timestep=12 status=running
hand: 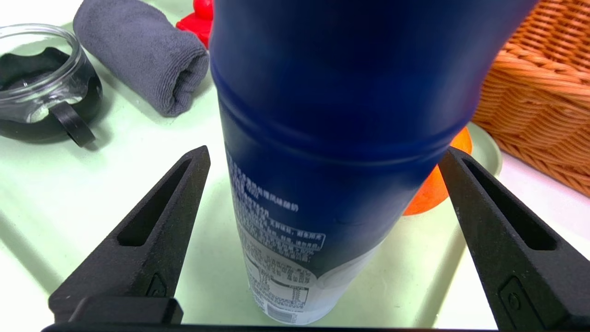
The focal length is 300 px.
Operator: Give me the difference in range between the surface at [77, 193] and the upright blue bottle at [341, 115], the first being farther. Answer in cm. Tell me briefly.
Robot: 14.5 cm more distance.
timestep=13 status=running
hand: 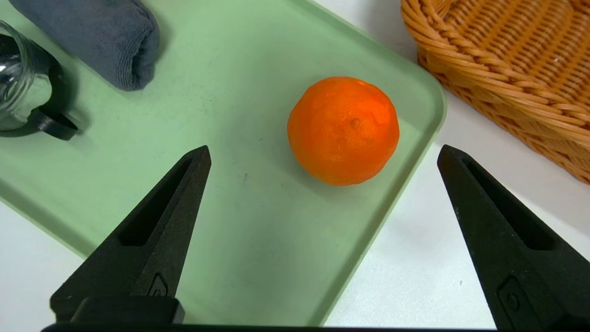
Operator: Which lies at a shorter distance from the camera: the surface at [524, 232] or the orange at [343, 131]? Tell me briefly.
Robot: the surface at [524, 232]
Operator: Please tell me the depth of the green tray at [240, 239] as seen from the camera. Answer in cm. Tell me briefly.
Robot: 23.1 cm or so.
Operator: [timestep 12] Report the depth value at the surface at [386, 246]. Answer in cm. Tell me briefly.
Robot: Looks like 18.6 cm.
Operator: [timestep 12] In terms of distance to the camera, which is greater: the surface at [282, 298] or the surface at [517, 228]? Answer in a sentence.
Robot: The surface at [282, 298] is the farther one.
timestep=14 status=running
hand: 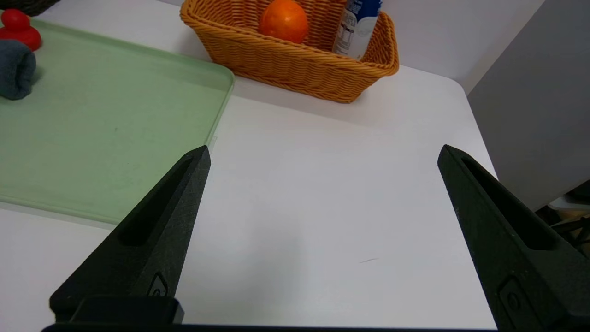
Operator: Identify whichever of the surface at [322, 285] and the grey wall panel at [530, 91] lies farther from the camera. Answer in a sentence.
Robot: My answer is the grey wall panel at [530, 91].
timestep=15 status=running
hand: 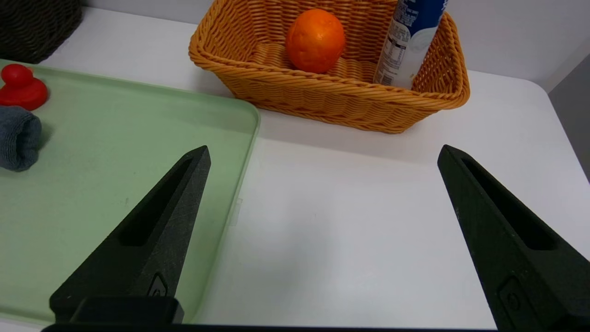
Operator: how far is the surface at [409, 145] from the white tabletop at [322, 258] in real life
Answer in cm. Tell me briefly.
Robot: Estimated: 18.3 cm.
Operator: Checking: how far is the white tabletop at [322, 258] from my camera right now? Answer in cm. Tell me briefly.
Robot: Maybe 27.9 cm.
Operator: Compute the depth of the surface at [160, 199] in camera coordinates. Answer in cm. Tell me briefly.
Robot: Roughly 9.0 cm.
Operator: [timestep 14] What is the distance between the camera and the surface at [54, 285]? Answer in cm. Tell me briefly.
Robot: About 23.9 cm from the camera.
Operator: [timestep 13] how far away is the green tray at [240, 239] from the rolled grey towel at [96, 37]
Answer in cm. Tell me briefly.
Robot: About 17.2 cm, straight-line.
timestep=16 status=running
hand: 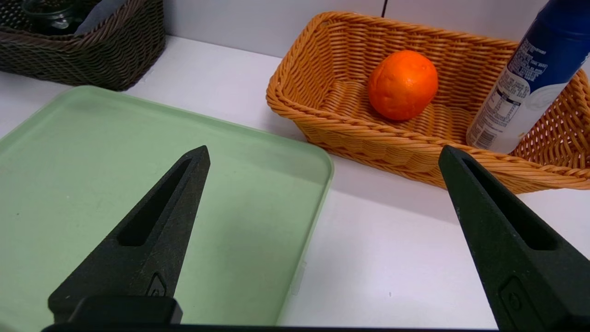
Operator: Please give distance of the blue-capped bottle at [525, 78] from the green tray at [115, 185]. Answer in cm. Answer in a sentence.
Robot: It comes to 40.6 cm.
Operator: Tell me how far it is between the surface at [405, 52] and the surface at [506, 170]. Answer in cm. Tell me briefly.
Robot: Just about 16.4 cm.
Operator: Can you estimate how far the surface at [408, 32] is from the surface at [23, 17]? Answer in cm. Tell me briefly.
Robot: Estimated: 59.8 cm.
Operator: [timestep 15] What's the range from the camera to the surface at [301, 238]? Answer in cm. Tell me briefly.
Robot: 28.9 cm from the camera.
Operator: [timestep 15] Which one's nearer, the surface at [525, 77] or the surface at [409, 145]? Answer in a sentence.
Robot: That would be the surface at [409, 145].
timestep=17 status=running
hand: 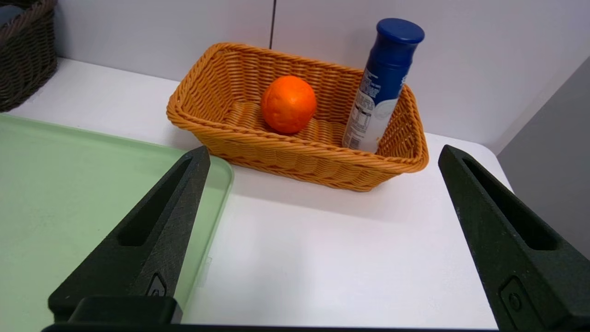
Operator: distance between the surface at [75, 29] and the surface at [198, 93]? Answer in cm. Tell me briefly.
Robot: Around 26.3 cm, point to point.
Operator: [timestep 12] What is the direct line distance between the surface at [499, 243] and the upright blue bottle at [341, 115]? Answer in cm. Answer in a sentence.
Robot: The distance is about 6.5 cm.
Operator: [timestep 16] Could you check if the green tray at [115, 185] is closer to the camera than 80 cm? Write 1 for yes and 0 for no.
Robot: 1
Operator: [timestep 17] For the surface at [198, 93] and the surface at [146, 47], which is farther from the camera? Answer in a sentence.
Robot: That's the surface at [146, 47].
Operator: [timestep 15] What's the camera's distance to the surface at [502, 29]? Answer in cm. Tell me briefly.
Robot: About 41.1 cm from the camera.
